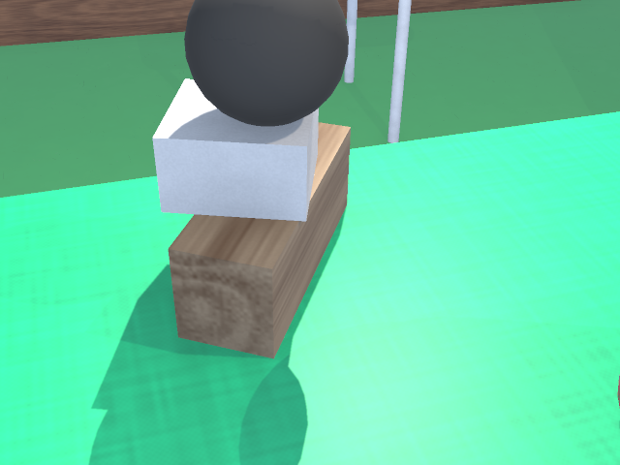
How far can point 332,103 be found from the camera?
2.122m

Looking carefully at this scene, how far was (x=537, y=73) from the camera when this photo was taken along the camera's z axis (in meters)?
2.313

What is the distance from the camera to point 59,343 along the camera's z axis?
21.7 cm

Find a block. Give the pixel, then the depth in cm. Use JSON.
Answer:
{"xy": [232, 162], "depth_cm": 20.4}

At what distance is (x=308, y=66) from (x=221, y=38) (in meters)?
0.022

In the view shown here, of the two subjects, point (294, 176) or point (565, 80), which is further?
point (565, 80)

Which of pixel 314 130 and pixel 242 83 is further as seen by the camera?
pixel 314 130

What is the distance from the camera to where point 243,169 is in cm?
20.5

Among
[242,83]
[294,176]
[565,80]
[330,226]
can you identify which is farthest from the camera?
[565,80]

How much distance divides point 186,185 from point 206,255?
0.023 m

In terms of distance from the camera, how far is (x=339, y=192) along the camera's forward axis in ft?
0.858

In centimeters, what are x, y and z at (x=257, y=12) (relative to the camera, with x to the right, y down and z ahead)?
(-1.2, -5.2, 17.9)

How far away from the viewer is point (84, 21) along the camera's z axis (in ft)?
8.053

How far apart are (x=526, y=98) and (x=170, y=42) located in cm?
113.9

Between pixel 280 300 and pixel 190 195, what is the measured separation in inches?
1.52

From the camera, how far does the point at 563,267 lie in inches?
9.83

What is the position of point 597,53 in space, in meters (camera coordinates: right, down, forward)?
(0.921, -0.573, 2.447)

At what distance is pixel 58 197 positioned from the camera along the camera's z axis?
0.920 ft
